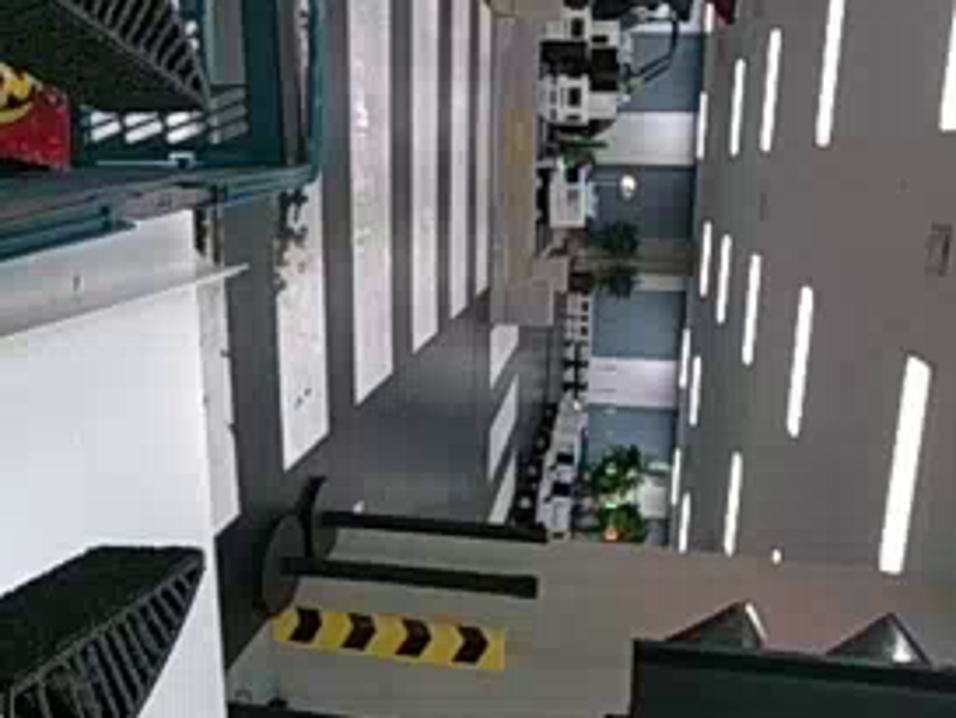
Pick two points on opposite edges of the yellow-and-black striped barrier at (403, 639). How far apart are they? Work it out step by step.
Real span ≈ 77.5 cm
Edge pixels: (274, 623), (504, 652)
Span in pixels = √((504 − 274)² + (652 − 623)²) = 232 px
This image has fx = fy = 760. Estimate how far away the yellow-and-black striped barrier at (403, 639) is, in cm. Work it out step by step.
Depth = focal length × real span / span in pixels = 760 × 77.5 / 232 = 253.9 cm
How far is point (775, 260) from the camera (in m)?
7.33
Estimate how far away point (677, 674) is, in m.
1.66
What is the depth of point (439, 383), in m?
4.84
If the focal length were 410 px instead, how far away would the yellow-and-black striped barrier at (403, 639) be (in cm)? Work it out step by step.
Depth = focal length × real span / span in pixels = 410 × 77.5 / 232 = 137.0 cm
